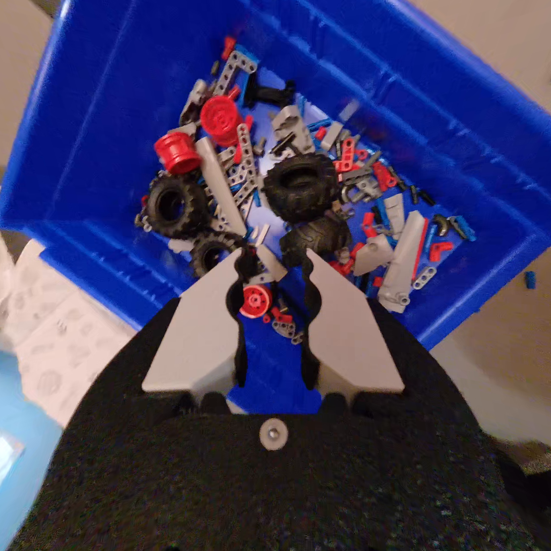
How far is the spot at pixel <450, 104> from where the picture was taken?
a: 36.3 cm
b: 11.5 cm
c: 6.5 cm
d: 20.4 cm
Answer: b
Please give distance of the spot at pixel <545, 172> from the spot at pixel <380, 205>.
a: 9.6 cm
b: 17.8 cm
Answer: a
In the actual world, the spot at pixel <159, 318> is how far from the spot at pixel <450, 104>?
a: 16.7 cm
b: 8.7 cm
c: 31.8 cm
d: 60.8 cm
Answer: a
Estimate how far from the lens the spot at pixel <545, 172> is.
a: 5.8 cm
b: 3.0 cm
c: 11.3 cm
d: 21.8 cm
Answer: c
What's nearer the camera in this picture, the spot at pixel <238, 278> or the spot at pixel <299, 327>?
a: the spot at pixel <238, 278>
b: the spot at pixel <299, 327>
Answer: a
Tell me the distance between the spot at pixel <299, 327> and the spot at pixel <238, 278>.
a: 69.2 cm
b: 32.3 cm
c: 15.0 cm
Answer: c
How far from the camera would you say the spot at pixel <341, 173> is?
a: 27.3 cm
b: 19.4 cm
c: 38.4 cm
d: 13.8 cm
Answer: b
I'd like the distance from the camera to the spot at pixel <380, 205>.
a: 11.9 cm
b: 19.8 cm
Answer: b
